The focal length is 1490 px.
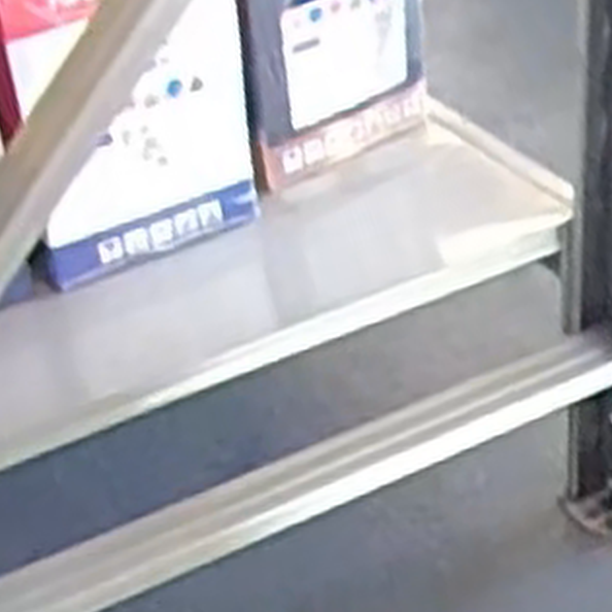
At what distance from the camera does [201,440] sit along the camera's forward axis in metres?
1.366

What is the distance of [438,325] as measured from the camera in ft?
5.129

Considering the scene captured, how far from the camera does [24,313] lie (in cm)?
114.4

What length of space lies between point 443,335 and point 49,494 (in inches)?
18.50

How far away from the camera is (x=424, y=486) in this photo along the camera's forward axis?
113.6 centimetres

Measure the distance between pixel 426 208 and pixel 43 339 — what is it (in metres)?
0.331

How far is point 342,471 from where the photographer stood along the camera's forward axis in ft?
3.577

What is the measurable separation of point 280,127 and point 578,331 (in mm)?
290

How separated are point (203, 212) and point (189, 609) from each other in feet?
1.025

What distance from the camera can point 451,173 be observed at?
1.264 meters

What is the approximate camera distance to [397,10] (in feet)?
4.077

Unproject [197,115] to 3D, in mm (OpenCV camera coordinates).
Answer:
(-81, -142, 1137)

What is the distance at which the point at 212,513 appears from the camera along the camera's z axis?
3.398 feet

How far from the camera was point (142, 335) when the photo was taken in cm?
118.9

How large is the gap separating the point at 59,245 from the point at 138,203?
0.068 meters

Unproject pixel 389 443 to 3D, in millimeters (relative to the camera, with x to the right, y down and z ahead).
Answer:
(62, 103, 1106)

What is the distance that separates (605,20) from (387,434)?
34.4 centimetres

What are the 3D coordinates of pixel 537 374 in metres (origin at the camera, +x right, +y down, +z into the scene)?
(0.182, 0.053, 1.165)
